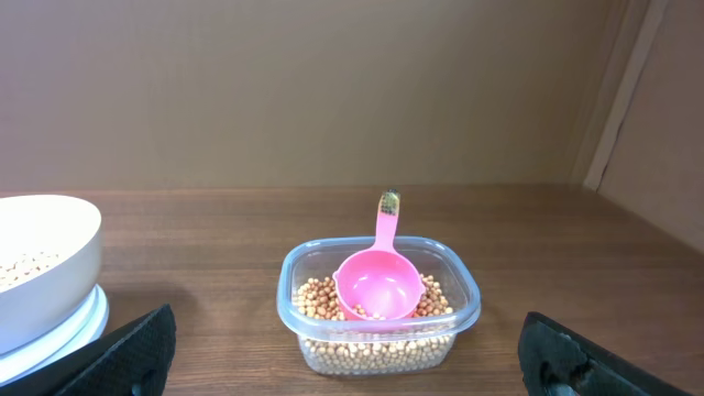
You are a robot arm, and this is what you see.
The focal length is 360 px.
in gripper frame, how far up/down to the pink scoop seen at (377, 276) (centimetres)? down by 13.5 centimetres
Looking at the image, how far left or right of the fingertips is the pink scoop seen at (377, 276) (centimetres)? right by 2.6 centimetres
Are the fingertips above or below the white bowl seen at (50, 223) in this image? below
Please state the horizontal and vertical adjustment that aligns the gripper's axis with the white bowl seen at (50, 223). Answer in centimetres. left by 29.2 centimetres / down by 9.5 centimetres
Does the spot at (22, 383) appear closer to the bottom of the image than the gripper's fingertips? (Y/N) Y
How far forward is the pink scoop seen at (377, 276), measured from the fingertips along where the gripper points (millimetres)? 201 millimetres
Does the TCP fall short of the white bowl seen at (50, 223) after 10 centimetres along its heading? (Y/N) Y
